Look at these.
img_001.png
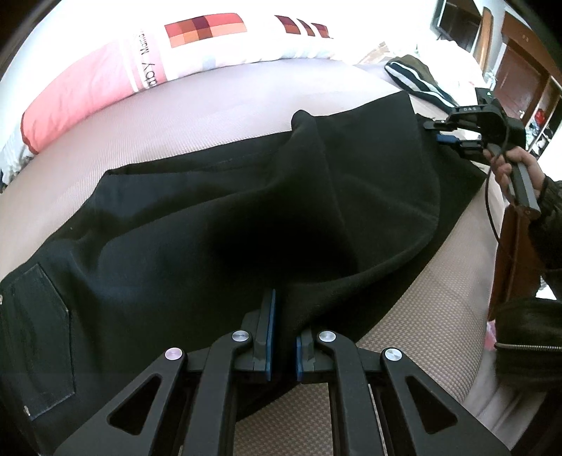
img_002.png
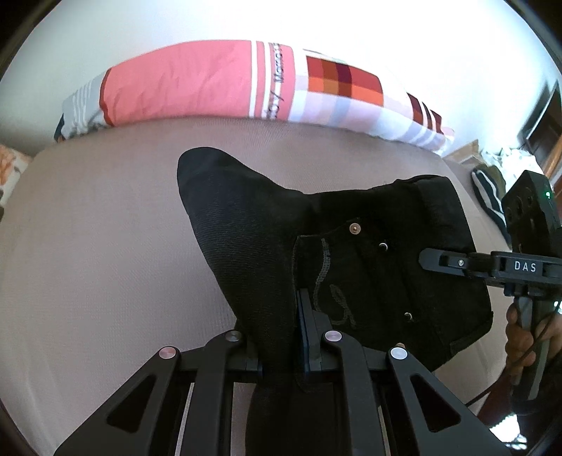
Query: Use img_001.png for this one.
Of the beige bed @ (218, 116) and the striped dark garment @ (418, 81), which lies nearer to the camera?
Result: beige bed
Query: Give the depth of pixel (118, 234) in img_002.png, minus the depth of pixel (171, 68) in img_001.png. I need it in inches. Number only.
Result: -3.8
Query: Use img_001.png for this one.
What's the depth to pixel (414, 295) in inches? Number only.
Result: 5.6
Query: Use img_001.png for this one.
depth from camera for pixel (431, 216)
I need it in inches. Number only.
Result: 6.8
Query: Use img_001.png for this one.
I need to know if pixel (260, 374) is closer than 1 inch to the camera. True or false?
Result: false
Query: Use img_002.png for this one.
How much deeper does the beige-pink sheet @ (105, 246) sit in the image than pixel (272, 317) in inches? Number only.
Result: 3.7
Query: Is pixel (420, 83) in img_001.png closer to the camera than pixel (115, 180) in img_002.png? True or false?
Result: false
